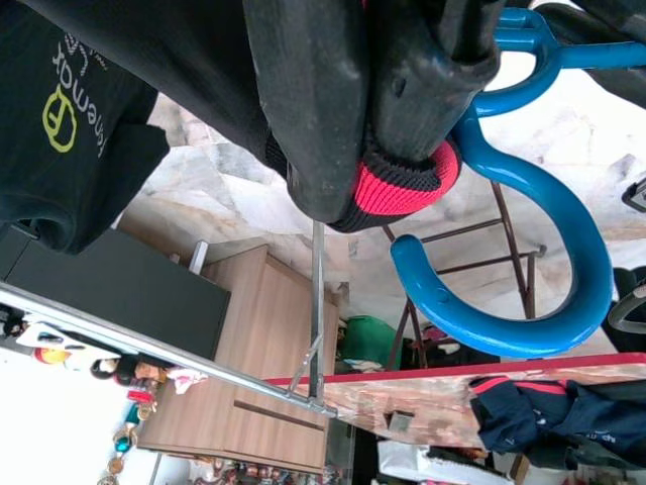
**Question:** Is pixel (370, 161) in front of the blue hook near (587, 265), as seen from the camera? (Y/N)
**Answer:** Y

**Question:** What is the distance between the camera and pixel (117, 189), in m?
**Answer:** about 0.608m

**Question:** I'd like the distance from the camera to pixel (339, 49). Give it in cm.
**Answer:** about 6.3cm

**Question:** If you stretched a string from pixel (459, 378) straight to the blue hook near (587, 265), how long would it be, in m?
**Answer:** about 0.868m

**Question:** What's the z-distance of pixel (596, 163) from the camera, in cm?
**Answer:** about 115.3cm

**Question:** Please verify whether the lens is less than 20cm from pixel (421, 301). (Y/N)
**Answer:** Y

